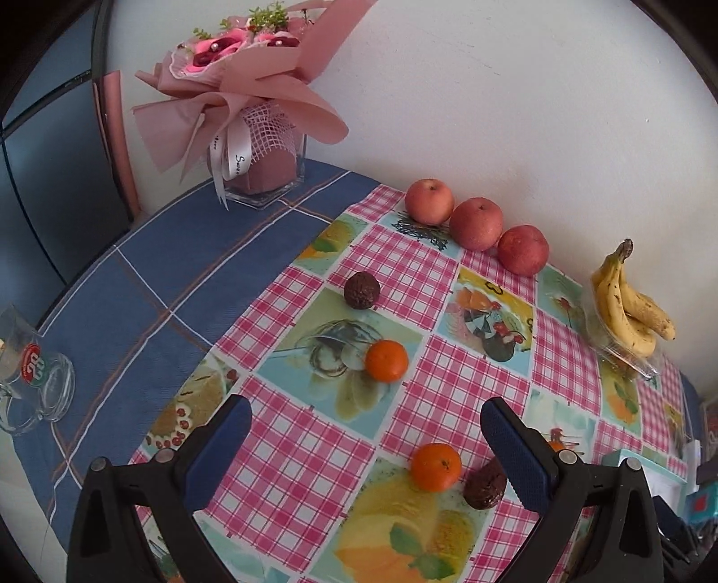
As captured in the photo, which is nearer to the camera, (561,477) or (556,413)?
(561,477)

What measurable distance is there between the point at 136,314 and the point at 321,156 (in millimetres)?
415

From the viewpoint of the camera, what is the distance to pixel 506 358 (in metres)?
0.258

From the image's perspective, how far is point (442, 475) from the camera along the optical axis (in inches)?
6.49

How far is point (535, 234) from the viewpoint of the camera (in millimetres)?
314

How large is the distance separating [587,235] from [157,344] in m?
0.594

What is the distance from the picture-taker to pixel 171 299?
0.248 m

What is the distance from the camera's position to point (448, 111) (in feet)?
1.028

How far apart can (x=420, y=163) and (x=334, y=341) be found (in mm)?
328

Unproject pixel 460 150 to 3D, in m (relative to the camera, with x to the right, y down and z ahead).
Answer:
(0.148, -0.253, 0.347)

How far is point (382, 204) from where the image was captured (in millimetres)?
400

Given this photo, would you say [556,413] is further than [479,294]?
No

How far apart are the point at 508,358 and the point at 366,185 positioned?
346 mm

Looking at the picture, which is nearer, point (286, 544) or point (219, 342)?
point (286, 544)

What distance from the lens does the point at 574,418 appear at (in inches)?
8.83

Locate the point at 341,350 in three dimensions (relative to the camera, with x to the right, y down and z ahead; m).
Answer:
(-0.019, 0.031, 0.245)

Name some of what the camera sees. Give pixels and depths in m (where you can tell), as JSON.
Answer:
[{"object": "pink paper-wrapped bouquet", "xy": [238, 58]}, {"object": "clear square vase", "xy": [265, 166]}, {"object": "white wall", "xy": [494, 90]}, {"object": "blue tablecloth", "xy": [148, 278], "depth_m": 0.259}]

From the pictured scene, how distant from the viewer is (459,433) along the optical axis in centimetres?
21.3
